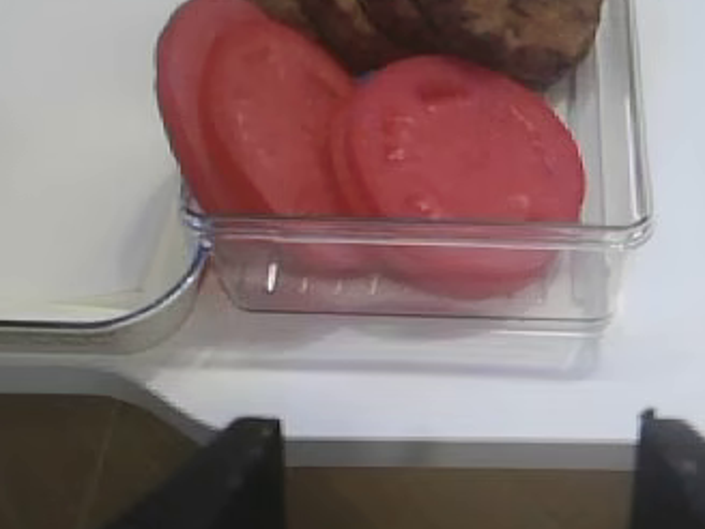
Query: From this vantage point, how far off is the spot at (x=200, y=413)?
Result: 30 centimetres
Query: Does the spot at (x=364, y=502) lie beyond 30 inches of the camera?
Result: yes
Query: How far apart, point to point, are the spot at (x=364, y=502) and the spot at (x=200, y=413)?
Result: 85 centimetres
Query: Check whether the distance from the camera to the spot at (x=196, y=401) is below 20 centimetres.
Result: no
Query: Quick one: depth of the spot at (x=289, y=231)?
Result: 28 centimetres
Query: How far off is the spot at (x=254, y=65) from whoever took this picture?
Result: 32 centimetres
